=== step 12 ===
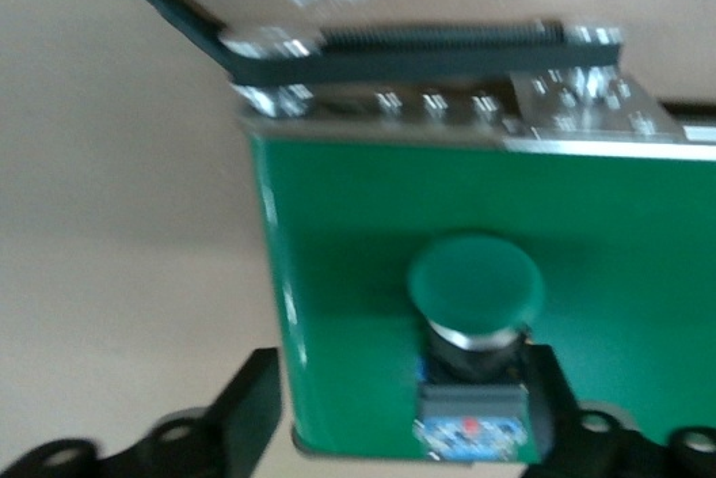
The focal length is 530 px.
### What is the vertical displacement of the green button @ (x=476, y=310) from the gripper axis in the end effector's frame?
up by 18 mm

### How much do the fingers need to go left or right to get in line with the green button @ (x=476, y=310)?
right by 22 mm

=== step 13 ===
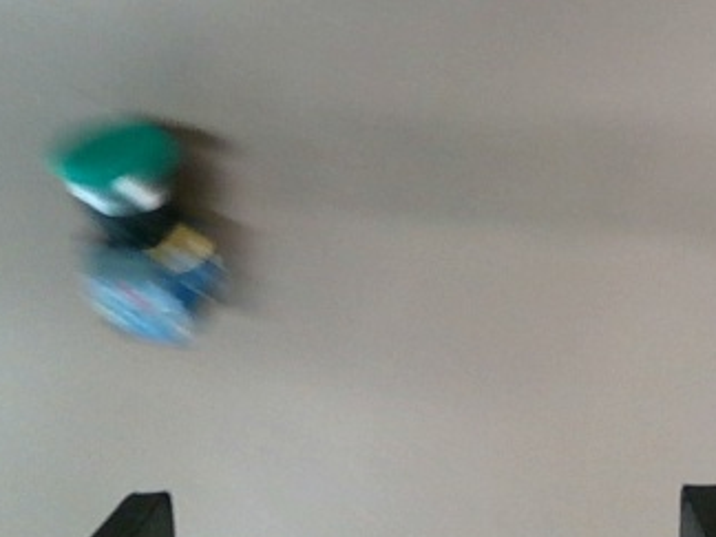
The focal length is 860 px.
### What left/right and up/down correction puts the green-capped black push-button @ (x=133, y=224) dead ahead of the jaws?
left by 112 mm and up by 37 mm

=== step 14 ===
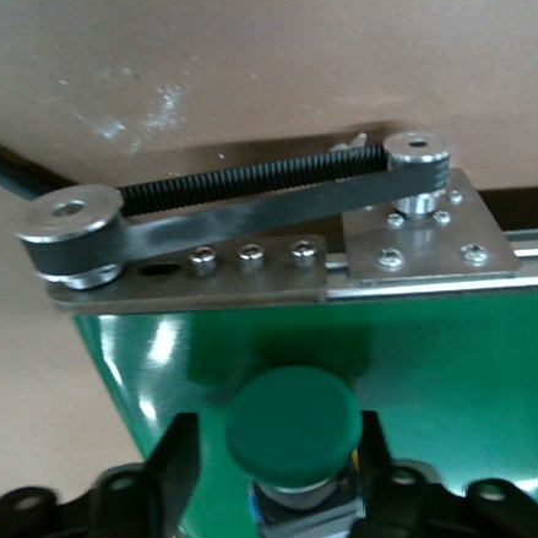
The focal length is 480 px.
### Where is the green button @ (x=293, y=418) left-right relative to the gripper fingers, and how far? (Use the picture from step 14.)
right by 6 mm

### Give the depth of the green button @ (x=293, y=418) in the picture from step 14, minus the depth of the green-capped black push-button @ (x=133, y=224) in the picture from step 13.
-163 mm

